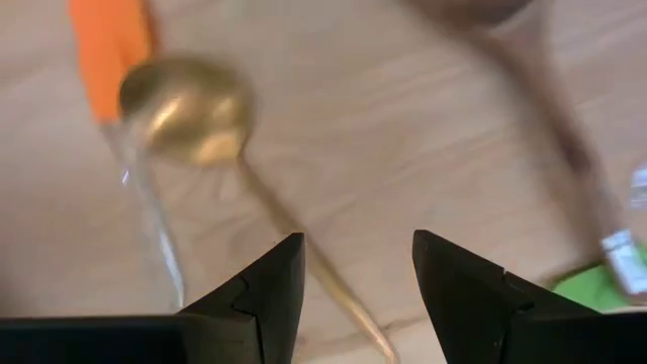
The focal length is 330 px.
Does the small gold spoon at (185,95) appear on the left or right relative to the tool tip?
Left

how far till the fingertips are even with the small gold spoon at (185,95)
58mm

